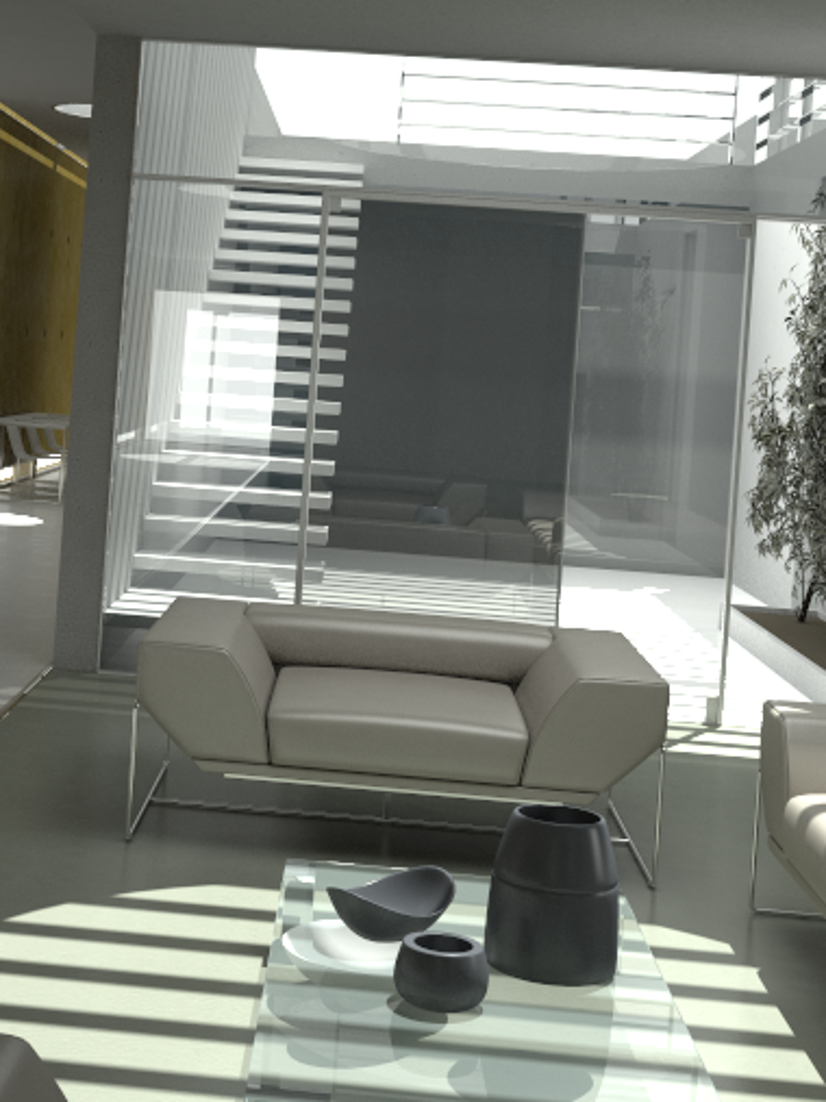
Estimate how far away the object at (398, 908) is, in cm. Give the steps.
Opposite edges: (338, 915), (454, 886)
True span ≈ 24.9 cm
Span in the image = √((454 - 338)² + (915 - 886)²) = 120 px
Focal length ≈ 1930 px
Depth = focal length · true span / span in the image = 1930 · 24.9 / 120 = 400.5 cm
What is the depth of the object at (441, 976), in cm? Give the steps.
Opposite edges: (393, 971), (489, 971)
True span ≈ 18.1 cm
Span in the image = 489 - 393 = 96 px
Depth = focal length · true span / span in the image = 1930 · 18.1 / 96 = 363.9 cm
